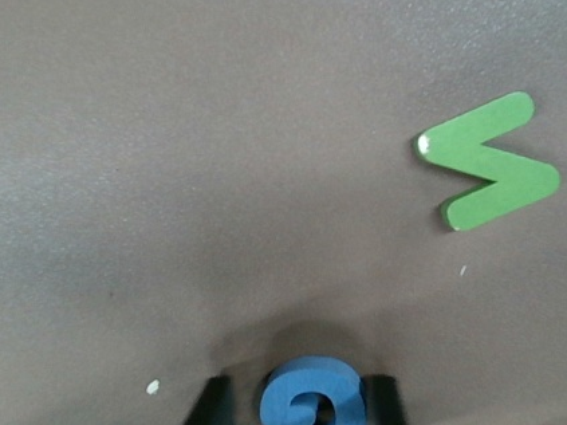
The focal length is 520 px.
1. Say the depth of the green V-shaped letter located at <489, 162>.
About 13.3 cm.
2. distance from camera to the surface at <508, 347>?
It's about 14.9 cm away.
3. What is the depth value of the round blue letter located at <312, 410>?
It's roughly 15.1 cm from the lens.
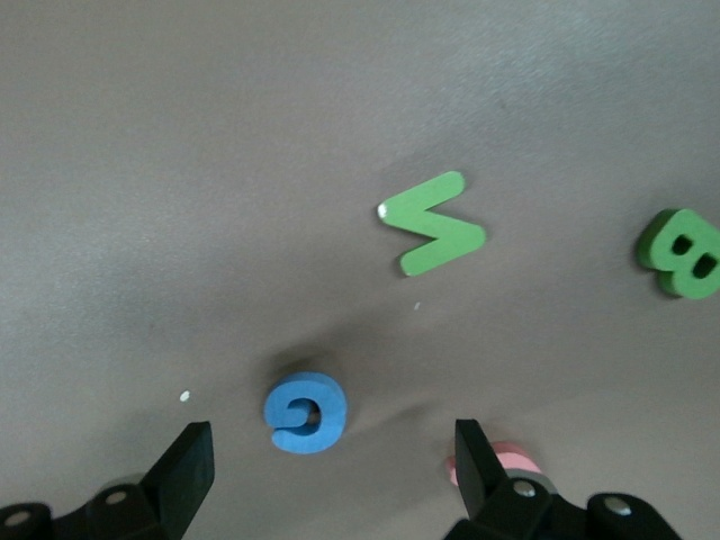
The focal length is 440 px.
4. Say the depth of the blue letter located at <306, 411>.
About 16.9 cm.
5. distance from camera to the surface at <252, 72>?
It's about 15.3 cm away.
6. What is the depth value of the surface at <375, 55>?
It's roughly 15.1 cm from the lens.
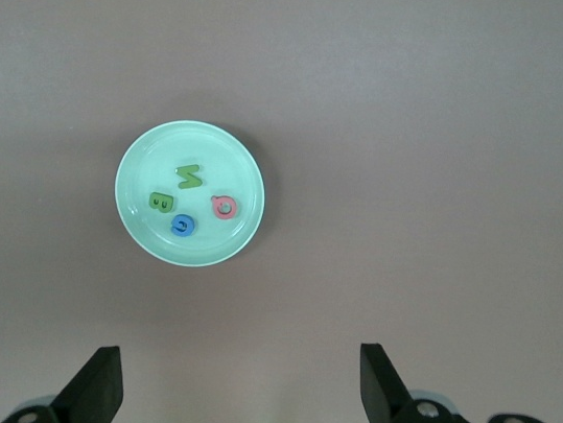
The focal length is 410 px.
7. Say the depth of the green plate located at <141, 171>.
About 53.9 cm.
8. distance from camera to the surface at <379, 55>?
It's about 50.4 cm away.
9. What is the depth value of the surface at <227, 329>?
It's roughly 61.1 cm from the lens.
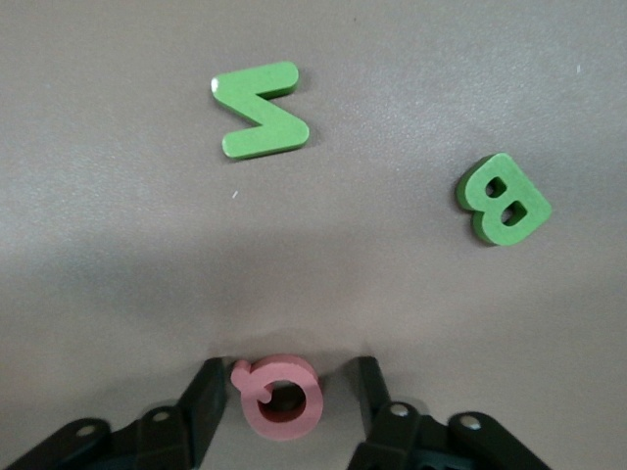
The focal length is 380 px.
10. Say the depth of the pink letter located at <281, 395>.
About 15.5 cm.
11. distance from camera to the surface at <511, 188>?
It's about 13.7 cm away.
12. What is the depth value of the surface at <597, 332>?
It's roughly 15.1 cm from the lens.
